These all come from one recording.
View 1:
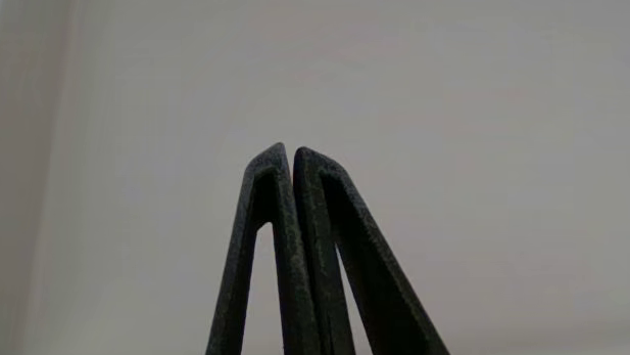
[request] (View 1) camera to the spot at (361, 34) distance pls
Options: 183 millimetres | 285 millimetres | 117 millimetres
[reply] 285 millimetres
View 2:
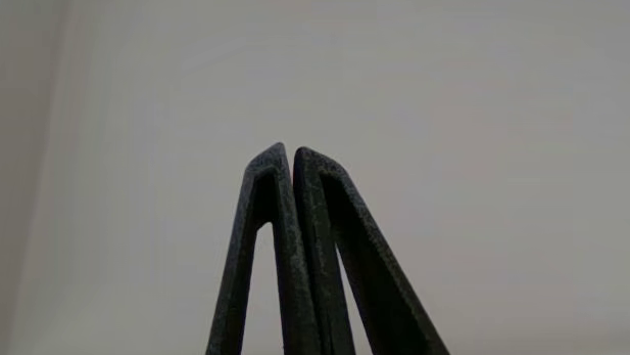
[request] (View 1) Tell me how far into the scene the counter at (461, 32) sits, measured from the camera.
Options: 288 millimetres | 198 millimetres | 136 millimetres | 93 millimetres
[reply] 288 millimetres
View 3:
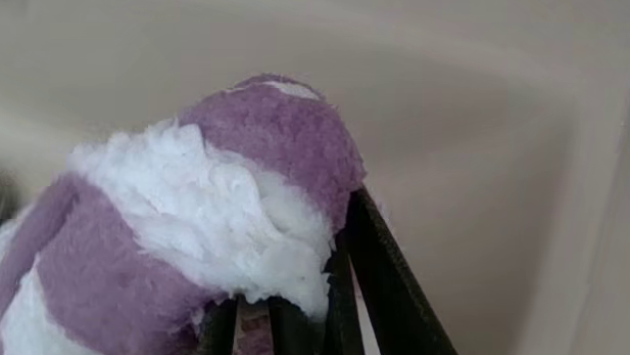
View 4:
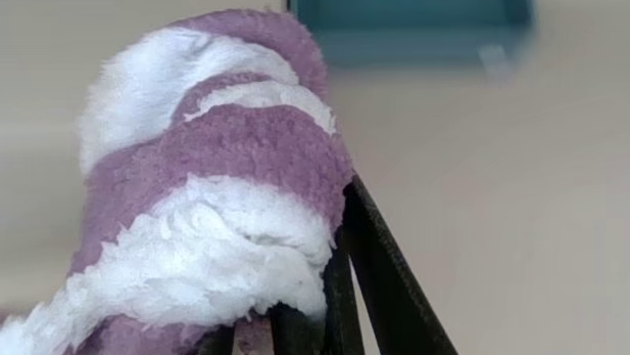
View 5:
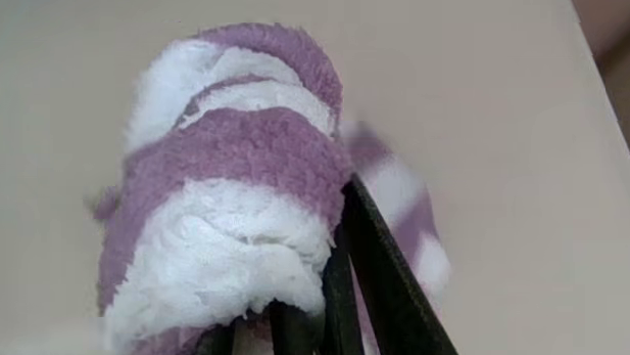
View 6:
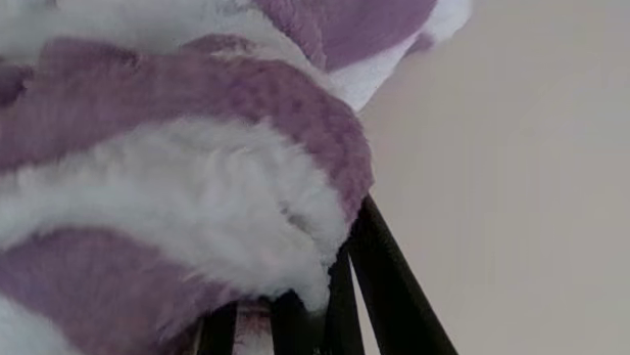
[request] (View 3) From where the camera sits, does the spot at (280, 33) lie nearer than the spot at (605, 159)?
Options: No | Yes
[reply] No
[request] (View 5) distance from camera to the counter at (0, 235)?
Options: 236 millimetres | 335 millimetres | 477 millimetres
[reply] 335 millimetres
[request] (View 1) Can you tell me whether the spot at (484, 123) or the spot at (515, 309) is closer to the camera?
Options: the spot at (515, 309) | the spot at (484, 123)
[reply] the spot at (515, 309)
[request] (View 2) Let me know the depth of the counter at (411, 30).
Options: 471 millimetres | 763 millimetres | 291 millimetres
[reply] 291 millimetres
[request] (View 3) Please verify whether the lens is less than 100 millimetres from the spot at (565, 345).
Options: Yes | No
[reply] No
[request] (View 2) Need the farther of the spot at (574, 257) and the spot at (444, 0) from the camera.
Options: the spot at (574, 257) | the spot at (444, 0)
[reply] the spot at (444, 0)
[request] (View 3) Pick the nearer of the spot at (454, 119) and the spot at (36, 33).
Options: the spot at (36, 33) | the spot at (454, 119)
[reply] the spot at (454, 119)
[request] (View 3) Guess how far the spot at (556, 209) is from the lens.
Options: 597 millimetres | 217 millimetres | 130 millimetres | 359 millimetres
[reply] 217 millimetres
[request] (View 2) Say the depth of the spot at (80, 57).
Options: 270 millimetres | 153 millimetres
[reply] 270 millimetres
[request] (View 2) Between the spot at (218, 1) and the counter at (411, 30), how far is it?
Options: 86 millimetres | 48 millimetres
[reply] 86 millimetres
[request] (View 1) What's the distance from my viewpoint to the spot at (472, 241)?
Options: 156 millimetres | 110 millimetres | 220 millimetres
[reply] 220 millimetres
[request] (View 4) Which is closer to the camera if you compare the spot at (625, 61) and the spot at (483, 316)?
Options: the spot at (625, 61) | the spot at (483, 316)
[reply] the spot at (483, 316)
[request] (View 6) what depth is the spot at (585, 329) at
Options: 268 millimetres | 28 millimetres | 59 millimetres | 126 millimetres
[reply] 268 millimetres
